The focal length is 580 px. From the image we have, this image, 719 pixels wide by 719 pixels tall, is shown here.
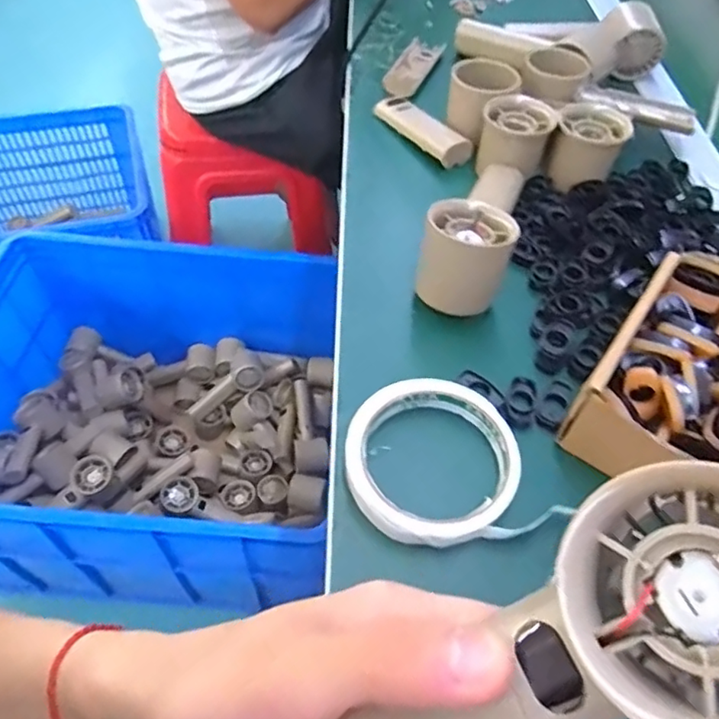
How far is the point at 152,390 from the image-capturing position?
1.117 meters

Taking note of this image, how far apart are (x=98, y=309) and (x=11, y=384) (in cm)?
19.5

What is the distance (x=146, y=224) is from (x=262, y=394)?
1.288ft

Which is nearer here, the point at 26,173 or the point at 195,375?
the point at 195,375

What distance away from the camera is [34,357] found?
1.014 meters

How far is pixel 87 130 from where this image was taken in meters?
1.235

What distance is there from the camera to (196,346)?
1.105 metres

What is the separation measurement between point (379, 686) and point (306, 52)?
0.916 metres

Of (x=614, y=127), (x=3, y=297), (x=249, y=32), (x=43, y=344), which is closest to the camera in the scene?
(x=614, y=127)

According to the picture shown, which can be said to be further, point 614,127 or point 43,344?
point 43,344

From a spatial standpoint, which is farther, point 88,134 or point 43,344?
point 88,134

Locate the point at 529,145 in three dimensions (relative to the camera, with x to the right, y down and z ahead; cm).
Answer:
(13.4, -16.9, 46.1)

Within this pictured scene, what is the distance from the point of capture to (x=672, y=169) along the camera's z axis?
0.499 meters

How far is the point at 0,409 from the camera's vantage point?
920 mm

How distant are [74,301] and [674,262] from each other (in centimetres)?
98.1

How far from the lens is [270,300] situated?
1024mm

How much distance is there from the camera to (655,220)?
1.491 feet

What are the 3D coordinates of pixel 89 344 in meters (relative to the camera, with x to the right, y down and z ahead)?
(-0.496, -0.027, 1.074)

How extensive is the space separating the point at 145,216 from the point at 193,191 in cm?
12.1

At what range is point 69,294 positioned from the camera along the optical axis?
102.8 centimetres

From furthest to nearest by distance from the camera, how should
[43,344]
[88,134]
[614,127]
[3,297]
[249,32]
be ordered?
1. [88,134]
2. [43,344]
3. [3,297]
4. [249,32]
5. [614,127]

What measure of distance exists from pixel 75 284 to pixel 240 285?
290mm

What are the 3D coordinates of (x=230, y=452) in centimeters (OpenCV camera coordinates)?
(-23.1, 16.6, 104.4)
